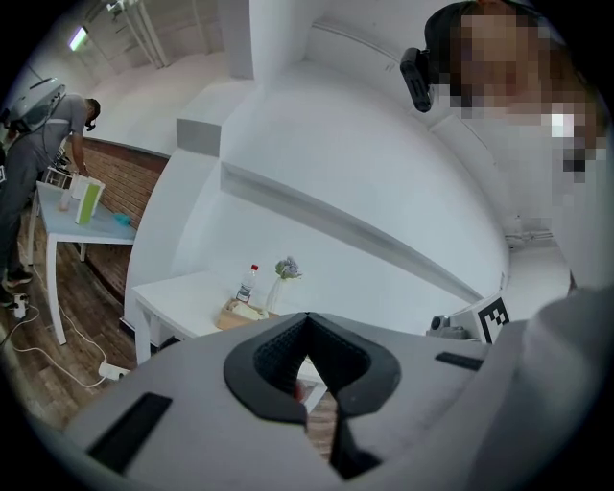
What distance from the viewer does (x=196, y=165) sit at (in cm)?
76.6

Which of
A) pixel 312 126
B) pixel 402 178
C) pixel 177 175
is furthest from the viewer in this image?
pixel 402 178

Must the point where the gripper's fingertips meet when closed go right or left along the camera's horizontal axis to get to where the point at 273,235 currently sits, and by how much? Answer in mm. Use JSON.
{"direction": "left", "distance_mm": 238}

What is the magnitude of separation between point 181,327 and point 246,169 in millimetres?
906

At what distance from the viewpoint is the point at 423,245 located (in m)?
1.029

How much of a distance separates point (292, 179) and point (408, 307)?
1492 mm

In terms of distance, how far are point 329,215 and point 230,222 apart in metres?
0.733

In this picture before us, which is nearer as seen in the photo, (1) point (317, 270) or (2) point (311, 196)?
(2) point (311, 196)

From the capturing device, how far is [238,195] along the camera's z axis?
3.253 feet

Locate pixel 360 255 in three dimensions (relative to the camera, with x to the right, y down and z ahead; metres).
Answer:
(0.425, 0.102, 1.104)

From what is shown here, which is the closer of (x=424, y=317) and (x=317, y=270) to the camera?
(x=317, y=270)

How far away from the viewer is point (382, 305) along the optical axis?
1100 mm

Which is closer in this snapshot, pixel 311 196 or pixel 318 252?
pixel 311 196

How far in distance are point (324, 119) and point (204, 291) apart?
1.467 m

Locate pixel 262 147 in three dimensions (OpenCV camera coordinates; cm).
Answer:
(-30.5, -66.3, 87.5)

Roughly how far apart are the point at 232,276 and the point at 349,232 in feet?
3.038

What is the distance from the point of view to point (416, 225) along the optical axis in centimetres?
102.9

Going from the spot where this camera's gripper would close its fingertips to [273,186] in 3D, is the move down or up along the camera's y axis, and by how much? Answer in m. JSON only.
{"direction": "up", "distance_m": 0.447}

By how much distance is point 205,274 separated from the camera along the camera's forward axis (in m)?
0.831

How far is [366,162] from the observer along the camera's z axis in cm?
99.3

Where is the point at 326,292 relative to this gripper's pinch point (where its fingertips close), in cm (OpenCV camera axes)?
(14.1, 31.8, 92.2)

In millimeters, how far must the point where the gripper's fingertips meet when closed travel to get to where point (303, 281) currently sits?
931

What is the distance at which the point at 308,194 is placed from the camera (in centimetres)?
89.7

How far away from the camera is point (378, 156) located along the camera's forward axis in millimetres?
1024

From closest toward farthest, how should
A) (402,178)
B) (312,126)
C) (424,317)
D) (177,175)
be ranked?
(177,175) → (312,126) → (402,178) → (424,317)

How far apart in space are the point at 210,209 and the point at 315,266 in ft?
2.863

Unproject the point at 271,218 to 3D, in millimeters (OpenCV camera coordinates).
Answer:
(-255, -177, 1017)
